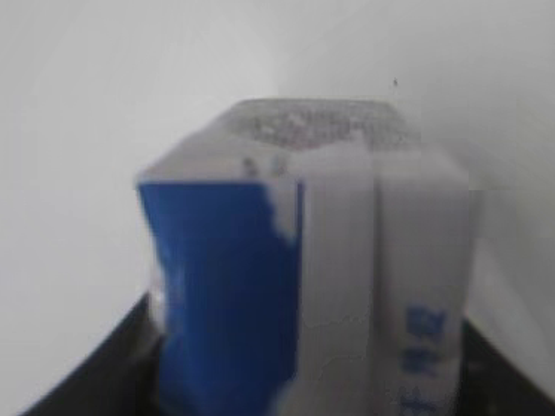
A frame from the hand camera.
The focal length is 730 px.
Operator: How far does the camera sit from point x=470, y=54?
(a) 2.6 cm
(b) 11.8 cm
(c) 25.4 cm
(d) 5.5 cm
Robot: c
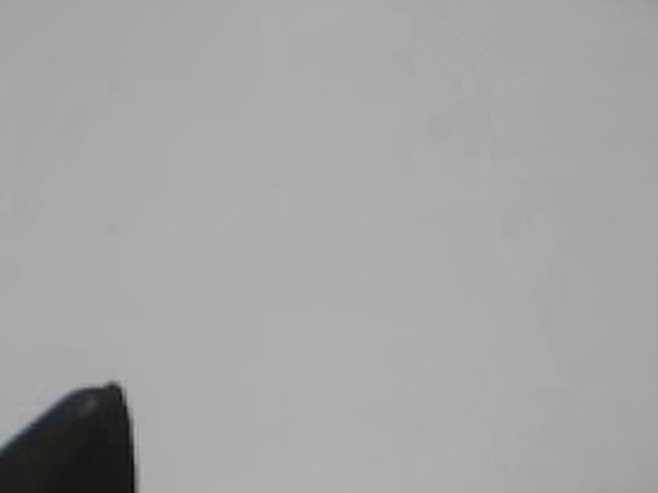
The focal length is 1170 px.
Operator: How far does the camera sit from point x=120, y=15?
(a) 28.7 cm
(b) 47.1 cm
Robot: b
